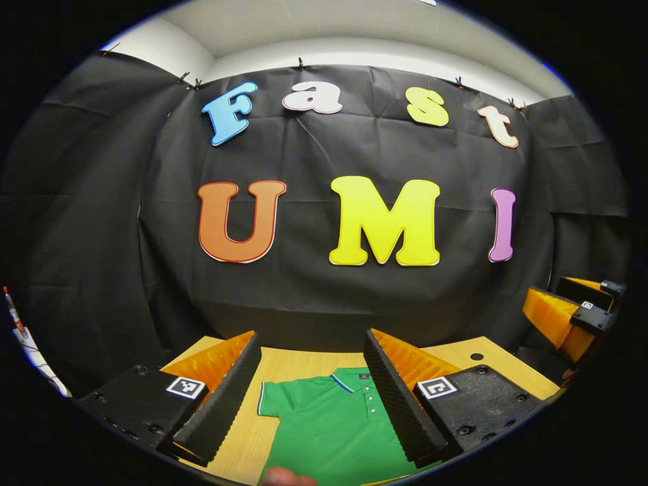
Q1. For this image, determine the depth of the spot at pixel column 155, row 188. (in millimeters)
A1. About 584 millimeters.

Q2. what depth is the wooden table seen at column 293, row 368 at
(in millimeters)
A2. About 526 millimeters.

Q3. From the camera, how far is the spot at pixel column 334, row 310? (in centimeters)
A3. About 62.5 centimeters.

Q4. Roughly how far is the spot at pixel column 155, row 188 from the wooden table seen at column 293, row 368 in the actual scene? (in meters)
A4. About 0.827 meters.

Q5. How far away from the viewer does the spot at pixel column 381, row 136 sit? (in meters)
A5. About 0.658 meters.

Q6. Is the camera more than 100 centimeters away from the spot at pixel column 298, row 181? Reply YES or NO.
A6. NO.

